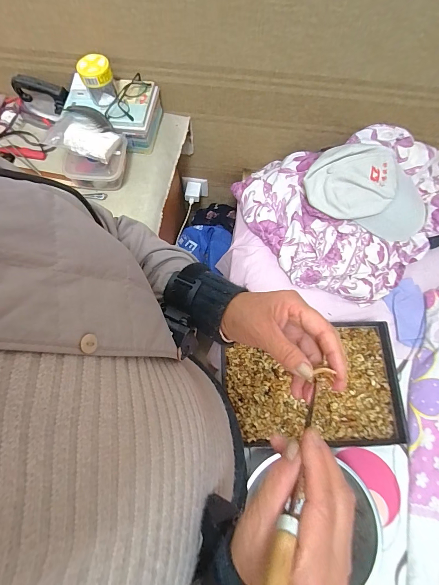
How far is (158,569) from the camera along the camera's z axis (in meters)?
0.196

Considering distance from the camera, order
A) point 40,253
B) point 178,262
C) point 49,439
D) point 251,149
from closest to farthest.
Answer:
1. point 49,439
2. point 40,253
3. point 178,262
4. point 251,149

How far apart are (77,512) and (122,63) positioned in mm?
798

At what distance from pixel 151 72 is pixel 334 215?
1.692 ft

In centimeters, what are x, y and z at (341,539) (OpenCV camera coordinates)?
(7.7, 15.5, 19.0)

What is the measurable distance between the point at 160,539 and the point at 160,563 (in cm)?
1.4

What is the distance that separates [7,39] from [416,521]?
1280 millimetres

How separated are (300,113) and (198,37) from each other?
274 mm

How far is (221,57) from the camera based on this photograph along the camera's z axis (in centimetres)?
61.7

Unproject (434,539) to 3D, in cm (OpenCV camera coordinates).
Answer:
(40.0, 46.1, 56.5)

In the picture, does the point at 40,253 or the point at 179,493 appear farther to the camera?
the point at 179,493

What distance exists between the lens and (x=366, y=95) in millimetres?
651

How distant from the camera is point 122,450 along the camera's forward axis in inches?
7.53

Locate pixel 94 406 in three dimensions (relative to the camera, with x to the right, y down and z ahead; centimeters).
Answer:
(-7.7, 7.1, 18.7)

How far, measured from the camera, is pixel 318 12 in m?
0.529

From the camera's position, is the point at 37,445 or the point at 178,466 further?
the point at 178,466

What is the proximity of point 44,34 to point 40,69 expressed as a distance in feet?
0.291

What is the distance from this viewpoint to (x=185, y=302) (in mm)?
324

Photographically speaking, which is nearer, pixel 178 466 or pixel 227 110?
pixel 178 466

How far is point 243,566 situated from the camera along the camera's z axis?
0.203 m

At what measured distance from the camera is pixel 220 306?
0.978 feet

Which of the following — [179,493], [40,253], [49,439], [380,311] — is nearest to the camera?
[49,439]

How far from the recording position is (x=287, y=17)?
0.542 meters
